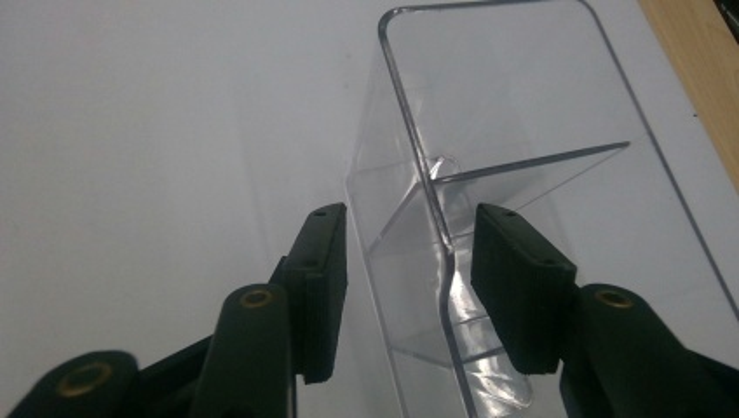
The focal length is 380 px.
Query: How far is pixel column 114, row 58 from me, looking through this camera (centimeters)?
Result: 18.8 cm
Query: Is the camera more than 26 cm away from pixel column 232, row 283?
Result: No
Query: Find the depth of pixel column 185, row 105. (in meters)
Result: 0.187 m
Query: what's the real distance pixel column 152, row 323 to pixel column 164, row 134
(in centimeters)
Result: 8.7 cm
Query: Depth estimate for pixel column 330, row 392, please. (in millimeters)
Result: 160 mm
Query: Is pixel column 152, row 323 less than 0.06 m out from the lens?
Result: No
